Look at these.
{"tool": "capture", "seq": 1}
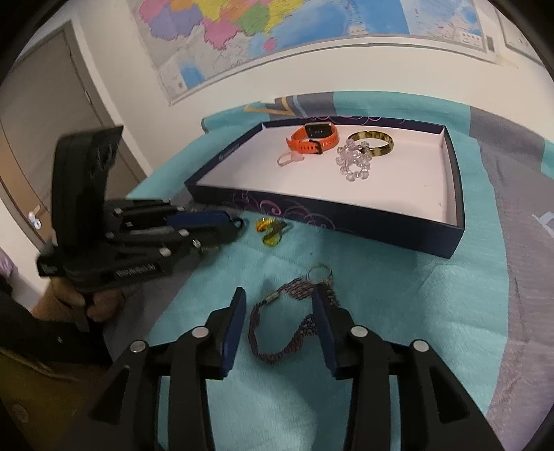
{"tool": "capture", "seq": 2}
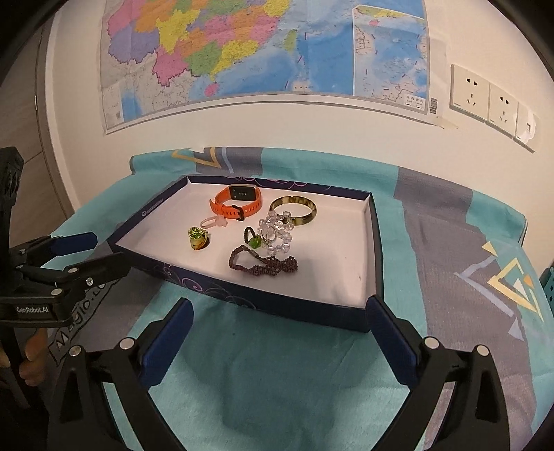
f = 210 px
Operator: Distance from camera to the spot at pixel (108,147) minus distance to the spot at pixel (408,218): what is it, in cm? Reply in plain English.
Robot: Along the optical axis, the spot at pixel (108,147) is offset behind the spot at pixel (408,218) by 27.5 cm.
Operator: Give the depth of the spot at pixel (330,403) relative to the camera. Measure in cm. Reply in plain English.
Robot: The distance between the camera and the spot at pixel (330,403) comes out to 10.7 cm.
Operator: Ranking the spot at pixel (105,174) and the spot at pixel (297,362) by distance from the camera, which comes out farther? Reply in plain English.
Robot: Of the spot at pixel (105,174) and the spot at pixel (297,362), the one farther from the camera is the spot at pixel (105,174).
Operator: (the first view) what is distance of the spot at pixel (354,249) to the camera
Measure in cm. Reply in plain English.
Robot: The depth of the spot at pixel (354,249) is 14.9 cm.
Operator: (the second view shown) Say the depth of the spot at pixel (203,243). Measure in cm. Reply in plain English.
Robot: The spot at pixel (203,243) is at a depth of 22.6 cm.
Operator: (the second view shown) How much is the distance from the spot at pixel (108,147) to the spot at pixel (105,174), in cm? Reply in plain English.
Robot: The spot at pixel (105,174) lies at a distance from the spot at pixel (108,147) of about 14.7 cm.
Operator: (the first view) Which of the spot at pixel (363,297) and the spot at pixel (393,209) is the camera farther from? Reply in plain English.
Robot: Looking at the spot at pixel (363,297) and the spot at pixel (393,209), the one further back is the spot at pixel (393,209).
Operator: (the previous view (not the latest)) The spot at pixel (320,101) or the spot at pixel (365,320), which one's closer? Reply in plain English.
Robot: Of the spot at pixel (365,320) and the spot at pixel (320,101), the one in front from the camera's view is the spot at pixel (365,320).
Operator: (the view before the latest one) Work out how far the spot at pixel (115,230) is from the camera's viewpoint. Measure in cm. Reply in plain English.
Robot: Looking through the camera, the spot at pixel (115,230) is about 13.0 cm away.
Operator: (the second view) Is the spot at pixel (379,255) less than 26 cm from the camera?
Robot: yes
